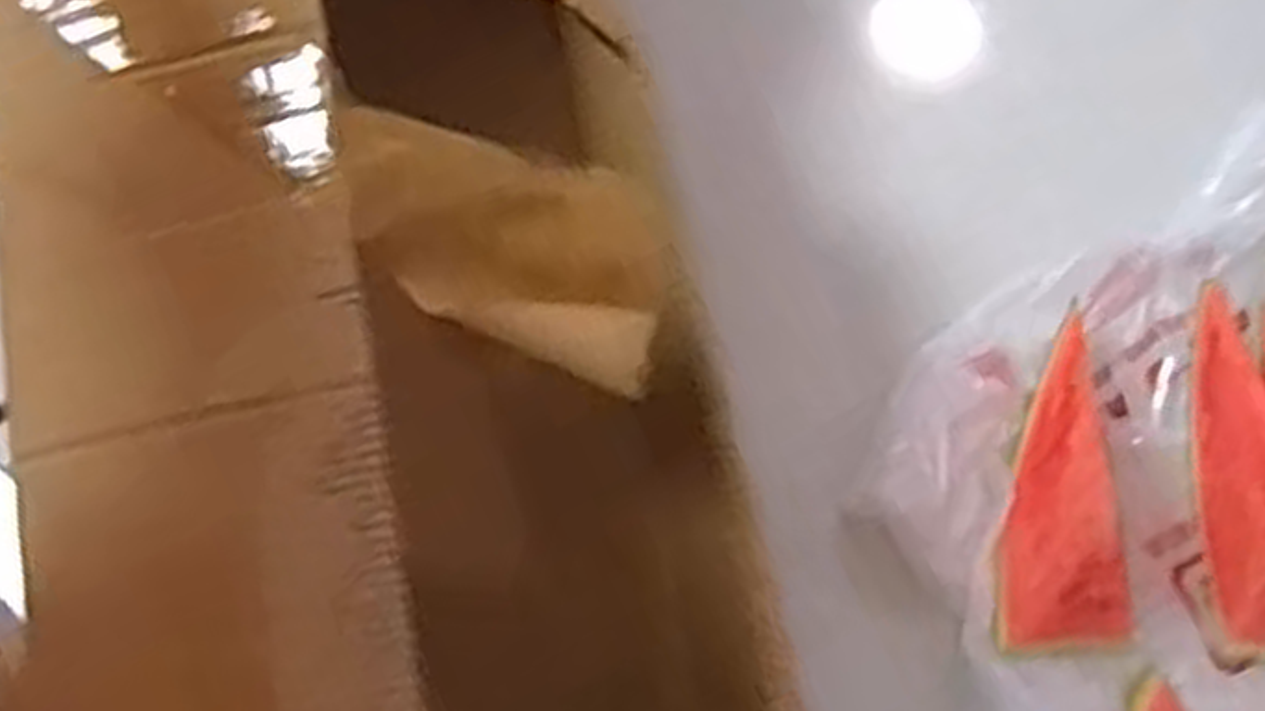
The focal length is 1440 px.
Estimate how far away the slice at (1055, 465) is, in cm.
54.4
